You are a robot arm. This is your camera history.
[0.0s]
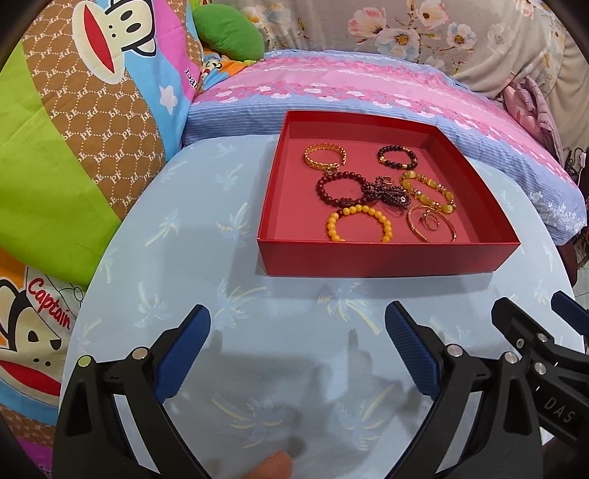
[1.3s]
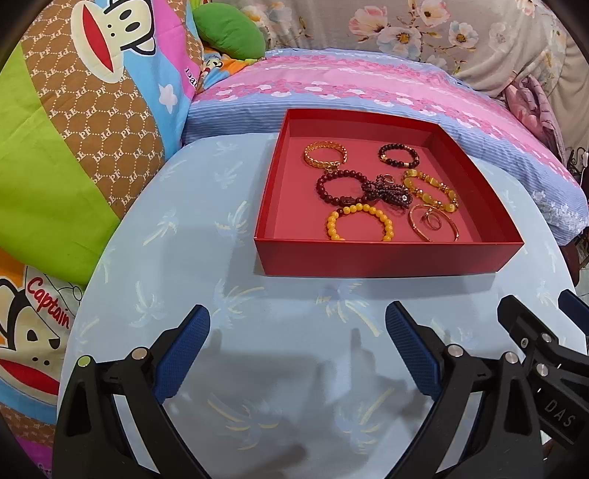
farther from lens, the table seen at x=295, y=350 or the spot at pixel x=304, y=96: the spot at pixel x=304, y=96
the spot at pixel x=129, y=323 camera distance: 6 inches
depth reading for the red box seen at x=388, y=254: 6 inches
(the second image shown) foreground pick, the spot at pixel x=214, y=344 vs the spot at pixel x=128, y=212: the spot at pixel x=214, y=344
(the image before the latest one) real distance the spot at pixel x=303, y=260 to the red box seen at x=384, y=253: 2 inches
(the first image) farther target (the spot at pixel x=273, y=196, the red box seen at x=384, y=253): the spot at pixel x=273, y=196
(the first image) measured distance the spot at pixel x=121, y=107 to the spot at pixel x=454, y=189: 19 inches
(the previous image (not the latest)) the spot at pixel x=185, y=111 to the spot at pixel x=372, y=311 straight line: 18 inches
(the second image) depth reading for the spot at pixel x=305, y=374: 5 inches
